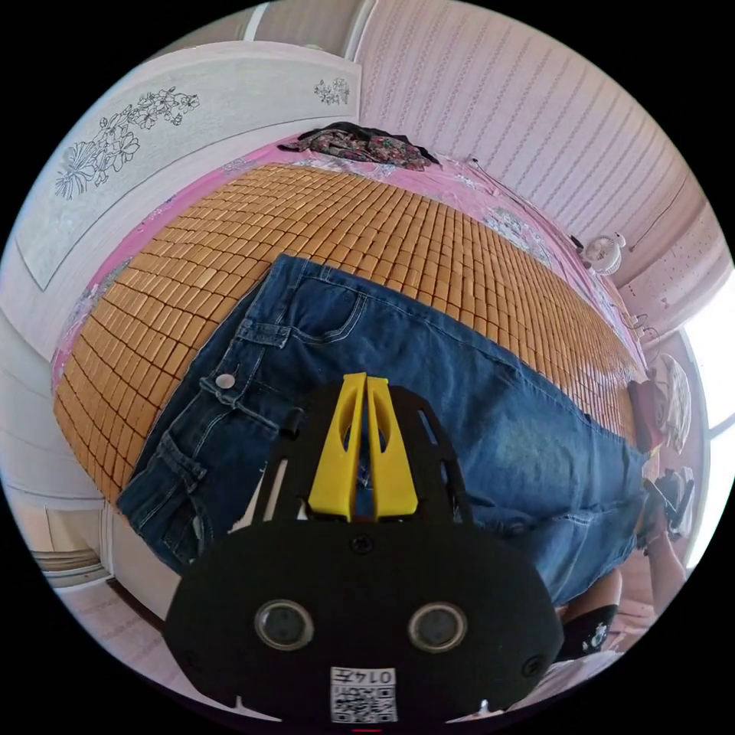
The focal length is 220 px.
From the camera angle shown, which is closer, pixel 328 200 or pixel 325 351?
pixel 325 351

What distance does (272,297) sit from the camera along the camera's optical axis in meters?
0.261

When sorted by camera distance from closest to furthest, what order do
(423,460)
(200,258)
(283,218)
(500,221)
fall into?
(423,460)
(200,258)
(283,218)
(500,221)

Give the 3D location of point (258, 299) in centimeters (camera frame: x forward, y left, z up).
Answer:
(25.6, 14.9, 9.9)

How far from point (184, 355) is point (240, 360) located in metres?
0.095

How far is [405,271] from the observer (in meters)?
0.348

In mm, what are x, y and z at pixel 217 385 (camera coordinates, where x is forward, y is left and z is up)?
(206, 170, -13)

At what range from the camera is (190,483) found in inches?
6.21

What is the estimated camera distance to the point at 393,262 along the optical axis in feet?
1.160

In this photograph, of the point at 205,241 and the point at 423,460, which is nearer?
the point at 423,460

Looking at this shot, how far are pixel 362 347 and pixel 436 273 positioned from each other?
23.2 centimetres

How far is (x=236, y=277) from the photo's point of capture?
0.277 m

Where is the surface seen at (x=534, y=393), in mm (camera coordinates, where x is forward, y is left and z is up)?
(296, -275, -33)

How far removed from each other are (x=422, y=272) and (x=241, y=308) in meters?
0.303

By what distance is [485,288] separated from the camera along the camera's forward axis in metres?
0.387

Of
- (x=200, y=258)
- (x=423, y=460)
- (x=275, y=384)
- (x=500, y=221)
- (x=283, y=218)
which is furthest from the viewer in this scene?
(x=500, y=221)

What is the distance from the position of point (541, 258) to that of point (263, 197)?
36.84 inches

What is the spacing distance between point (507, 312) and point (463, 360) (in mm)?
204

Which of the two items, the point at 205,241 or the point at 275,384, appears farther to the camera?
the point at 205,241

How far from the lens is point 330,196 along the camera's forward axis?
0.427m

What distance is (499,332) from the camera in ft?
1.125

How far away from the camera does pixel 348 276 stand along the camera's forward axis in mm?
294

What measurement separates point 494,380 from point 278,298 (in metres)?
0.321
